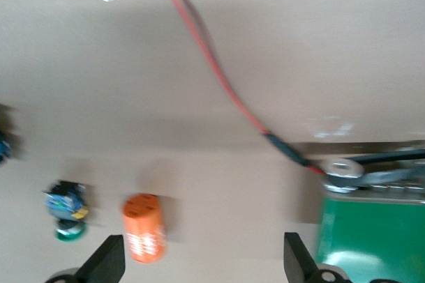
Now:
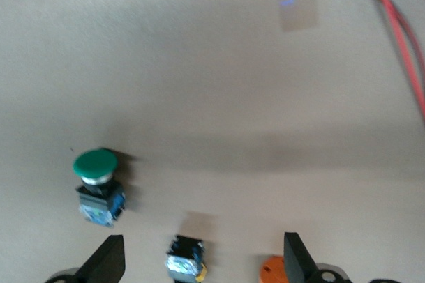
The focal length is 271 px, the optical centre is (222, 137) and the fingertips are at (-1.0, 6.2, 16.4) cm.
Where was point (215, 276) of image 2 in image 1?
[99, 218]
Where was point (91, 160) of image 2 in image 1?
out of view
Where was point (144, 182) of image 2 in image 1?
[24, 132]
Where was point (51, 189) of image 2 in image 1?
out of view
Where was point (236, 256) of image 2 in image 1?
[112, 198]
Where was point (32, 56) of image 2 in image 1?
out of view
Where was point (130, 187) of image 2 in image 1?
[11, 136]
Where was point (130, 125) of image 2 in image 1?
[4, 78]
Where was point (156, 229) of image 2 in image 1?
[40, 175]
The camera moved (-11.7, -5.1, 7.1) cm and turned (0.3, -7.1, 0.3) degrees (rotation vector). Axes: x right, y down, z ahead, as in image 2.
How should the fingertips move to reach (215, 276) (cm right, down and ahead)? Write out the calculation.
Match in image 1: (99, 218)
Lens distortion: small
With the camera's turn undone = (99, 218) rotated by (-0.3, 7.1, -0.3) degrees = (138, 216)
Parallax in x = 138 - 215 = -77 px
Pixels from centre = 138 - 222 = -84 px
Depth = (focal length * move right - pixels from centre * move ahead) / parallax = (271 * (-11.7) - (-84) * 7.1) / (-77) = (-3170.7 - (-596.4)) / (-77) = -2574.3 / (-77) = 33.4 cm
Right of the camera: about -0.8 cm
Down from the camera: about 17.3 cm
From the fingertips = (right, down, depth) - fingertips = (-0.8, 17.3, 33.4) - (-1.0, 6.2, 16.4) = (0.2, 11.1, 17.0) cm
Between the fingers? no
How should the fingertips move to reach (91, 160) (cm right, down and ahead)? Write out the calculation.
Match in image 1: out of view, so can't triangulate
Depth: about 25.4 cm
Right of the camera = (x - centre x) * depth / focal length = (91 - 222) * 25.4 / 271 = -12.3 cm
Down from the camera = (y - centre y) * depth / focal length = (160 - 137) * 25.4 / 271 = 2.2 cm
From the fingertips = (right, down, depth) - fingertips = (-12.3, 2.2, 25.4) - (-1.0, 6.2, 16.4) = (-11.3, -4.0, 9.0) cm
Between the fingers? no
